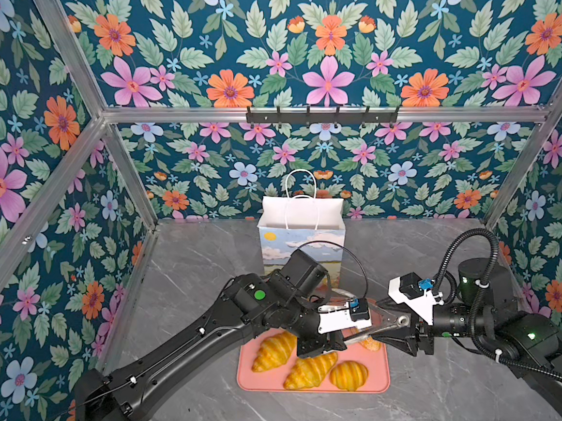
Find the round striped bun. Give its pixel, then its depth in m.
(349, 375), 0.845 m
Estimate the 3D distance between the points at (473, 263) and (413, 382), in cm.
45.5
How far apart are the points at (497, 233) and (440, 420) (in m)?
0.72
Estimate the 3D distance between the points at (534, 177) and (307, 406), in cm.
91.8
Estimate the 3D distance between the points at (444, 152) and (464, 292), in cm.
65.5
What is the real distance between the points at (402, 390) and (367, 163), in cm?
65.5
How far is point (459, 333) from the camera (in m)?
0.57
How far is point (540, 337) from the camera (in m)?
0.48
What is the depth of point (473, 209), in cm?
124.2
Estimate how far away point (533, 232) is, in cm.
105.0
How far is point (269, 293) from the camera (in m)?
0.51
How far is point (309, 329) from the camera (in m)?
0.61
